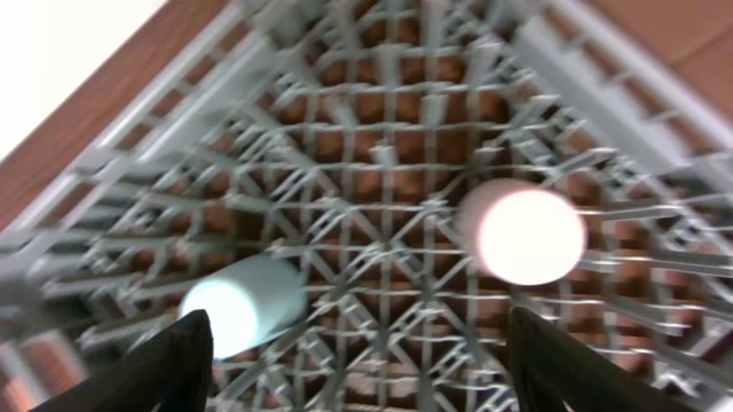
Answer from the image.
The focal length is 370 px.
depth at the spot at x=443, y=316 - 12.8 in
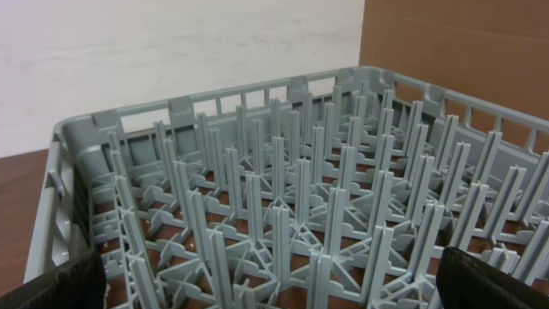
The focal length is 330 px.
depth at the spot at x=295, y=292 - 10.9 in
